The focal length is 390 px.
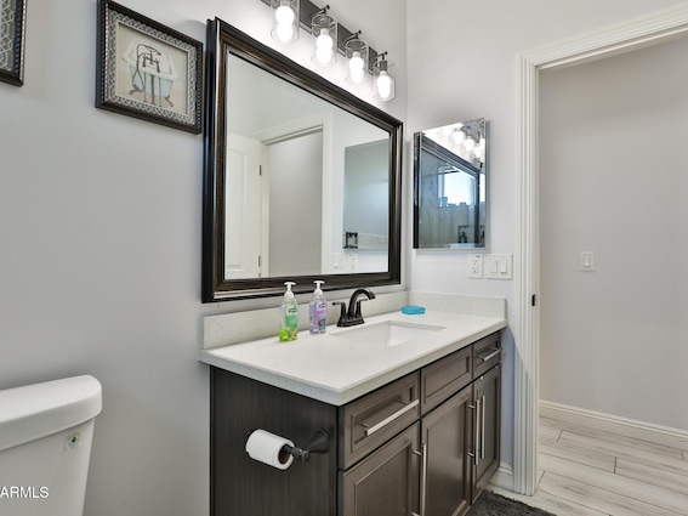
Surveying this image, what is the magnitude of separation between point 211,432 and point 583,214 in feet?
8.48

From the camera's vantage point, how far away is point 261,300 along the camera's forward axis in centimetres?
143

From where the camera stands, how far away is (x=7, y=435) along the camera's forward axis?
731mm

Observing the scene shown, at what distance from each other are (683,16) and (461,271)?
1.36m

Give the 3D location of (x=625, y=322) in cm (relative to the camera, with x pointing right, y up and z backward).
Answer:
(180, -41, -245)

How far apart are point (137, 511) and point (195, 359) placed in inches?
16.7

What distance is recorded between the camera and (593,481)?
192 cm

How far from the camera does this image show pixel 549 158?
2.71 meters

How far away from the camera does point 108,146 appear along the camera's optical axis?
1029 mm

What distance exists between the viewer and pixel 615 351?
8.16 ft

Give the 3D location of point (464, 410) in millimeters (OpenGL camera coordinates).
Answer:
(472, -599, -1508)

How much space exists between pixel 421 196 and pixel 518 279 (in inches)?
27.3

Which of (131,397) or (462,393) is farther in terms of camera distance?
(462,393)

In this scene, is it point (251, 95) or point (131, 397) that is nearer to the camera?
point (131, 397)

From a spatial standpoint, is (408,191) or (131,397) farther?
(408,191)

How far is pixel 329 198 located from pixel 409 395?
0.95m

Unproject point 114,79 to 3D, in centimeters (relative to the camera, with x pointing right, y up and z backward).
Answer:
(-60, 47, -102)

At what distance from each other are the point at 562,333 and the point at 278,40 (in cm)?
253

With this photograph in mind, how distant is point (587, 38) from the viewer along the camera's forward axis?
170 centimetres

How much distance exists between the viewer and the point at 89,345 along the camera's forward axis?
994 millimetres

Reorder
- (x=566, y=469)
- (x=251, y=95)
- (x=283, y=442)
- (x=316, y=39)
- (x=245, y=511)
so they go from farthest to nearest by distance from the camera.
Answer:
(x=566, y=469), (x=316, y=39), (x=251, y=95), (x=245, y=511), (x=283, y=442)

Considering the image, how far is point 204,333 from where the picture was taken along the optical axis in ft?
4.05

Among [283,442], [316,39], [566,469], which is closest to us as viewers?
[283,442]
